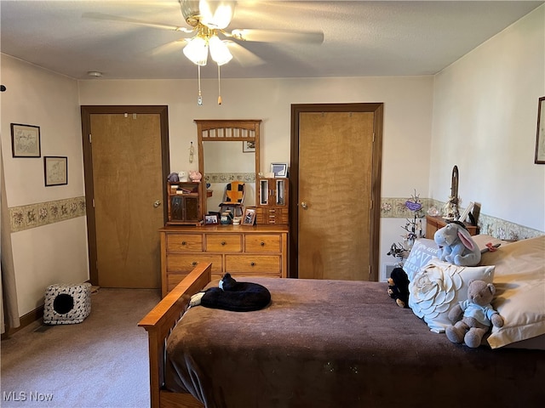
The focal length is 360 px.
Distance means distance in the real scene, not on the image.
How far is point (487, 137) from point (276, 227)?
2.05 meters

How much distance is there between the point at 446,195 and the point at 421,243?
1357 mm

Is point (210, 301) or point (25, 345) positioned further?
point (25, 345)

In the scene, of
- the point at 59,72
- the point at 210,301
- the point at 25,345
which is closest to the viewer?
the point at 210,301

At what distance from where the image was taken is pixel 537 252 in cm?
183

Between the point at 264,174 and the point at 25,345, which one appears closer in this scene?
the point at 25,345

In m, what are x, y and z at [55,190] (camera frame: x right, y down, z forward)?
(-2.19, -0.13, 3.69)

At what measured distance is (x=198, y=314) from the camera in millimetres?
1995

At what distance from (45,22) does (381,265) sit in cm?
366

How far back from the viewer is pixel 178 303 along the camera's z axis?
2068 mm

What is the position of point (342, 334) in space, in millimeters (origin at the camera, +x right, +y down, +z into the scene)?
(339, 631, 1759)

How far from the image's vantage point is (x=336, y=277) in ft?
13.5

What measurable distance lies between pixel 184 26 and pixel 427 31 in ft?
5.39

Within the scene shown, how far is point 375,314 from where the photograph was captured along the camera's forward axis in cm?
200

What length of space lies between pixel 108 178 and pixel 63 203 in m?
0.54

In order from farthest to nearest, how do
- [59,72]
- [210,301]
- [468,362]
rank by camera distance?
[59,72]
[210,301]
[468,362]

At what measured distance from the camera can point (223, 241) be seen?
3672 millimetres

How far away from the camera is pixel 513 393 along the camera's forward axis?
159 centimetres

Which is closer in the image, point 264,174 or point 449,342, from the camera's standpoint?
point 449,342

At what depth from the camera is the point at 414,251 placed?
93.7 inches

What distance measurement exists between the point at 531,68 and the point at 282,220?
2.47 metres

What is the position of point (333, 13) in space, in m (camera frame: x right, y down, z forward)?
(0.36, -1.14, 2.18)

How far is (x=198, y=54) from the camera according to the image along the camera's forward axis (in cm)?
209
